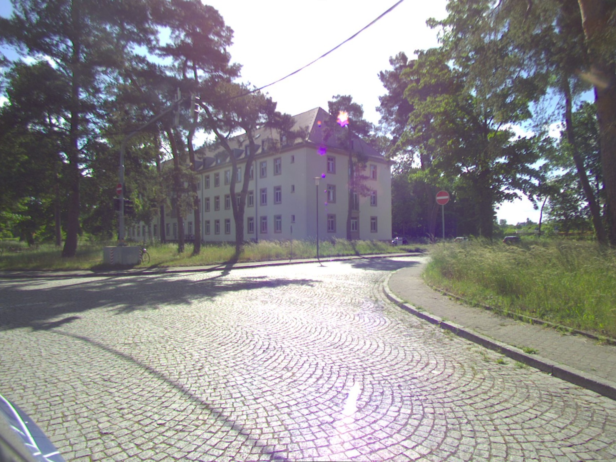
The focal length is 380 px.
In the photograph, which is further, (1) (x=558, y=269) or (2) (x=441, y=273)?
(2) (x=441, y=273)

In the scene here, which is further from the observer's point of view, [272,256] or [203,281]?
[272,256]

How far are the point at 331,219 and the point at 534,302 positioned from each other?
43.4 m

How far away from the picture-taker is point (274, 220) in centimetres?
4820

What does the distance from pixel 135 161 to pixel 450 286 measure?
20.1 metres

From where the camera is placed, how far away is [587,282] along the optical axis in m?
6.72

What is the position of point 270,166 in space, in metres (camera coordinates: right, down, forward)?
(-4.78, -7.92, 48.98)

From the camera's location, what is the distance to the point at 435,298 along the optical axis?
9.54m

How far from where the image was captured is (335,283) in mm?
13577

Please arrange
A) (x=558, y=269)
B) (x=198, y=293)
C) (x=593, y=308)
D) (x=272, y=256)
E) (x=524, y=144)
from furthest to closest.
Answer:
(x=272, y=256)
(x=524, y=144)
(x=198, y=293)
(x=558, y=269)
(x=593, y=308)

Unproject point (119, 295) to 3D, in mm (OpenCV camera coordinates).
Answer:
(-5210, 1737, 10897)

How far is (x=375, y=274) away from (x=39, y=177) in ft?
60.1

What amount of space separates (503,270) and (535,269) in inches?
28.3

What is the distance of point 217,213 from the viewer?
58.5 m

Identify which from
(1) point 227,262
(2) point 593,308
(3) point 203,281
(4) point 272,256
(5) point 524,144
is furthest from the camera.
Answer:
(4) point 272,256

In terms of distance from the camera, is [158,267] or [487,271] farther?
[158,267]

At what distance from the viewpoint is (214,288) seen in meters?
12.0

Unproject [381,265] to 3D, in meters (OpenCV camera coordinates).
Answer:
(4.25, 1.93, 21.91)

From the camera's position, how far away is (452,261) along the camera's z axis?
10.8 metres

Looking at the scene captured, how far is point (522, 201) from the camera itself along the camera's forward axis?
19.1m

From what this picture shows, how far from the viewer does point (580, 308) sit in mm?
6178

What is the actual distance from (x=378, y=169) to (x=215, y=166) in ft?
83.6

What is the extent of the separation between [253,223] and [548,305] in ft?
152
